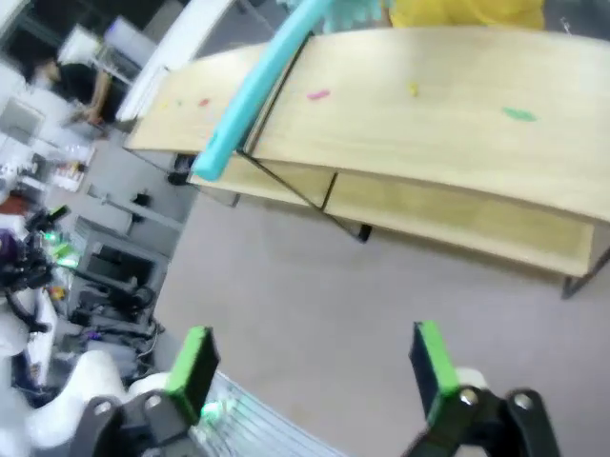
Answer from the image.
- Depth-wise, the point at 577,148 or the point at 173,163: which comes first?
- The point at 577,148.
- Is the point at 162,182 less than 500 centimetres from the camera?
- Yes.
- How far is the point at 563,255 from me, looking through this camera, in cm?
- Roughly 33.1 centimetres.
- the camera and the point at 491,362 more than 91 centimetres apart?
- No.
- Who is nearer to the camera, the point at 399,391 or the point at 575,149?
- The point at 575,149.
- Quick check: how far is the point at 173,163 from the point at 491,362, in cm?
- Roughly 276.4 centimetres.
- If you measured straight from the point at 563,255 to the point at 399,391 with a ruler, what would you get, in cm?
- Roughly 35.7 centimetres.
